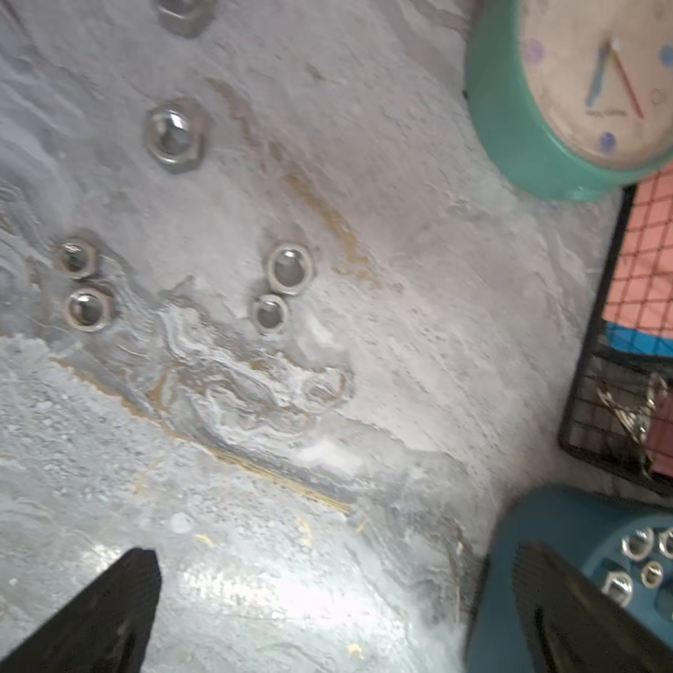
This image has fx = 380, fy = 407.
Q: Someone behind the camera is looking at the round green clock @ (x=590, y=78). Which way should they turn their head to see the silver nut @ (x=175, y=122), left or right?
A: Left.
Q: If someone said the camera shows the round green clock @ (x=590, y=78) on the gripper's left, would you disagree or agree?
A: Disagree.
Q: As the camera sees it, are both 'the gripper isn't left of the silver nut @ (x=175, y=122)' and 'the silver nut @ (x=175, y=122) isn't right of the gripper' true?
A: Yes.
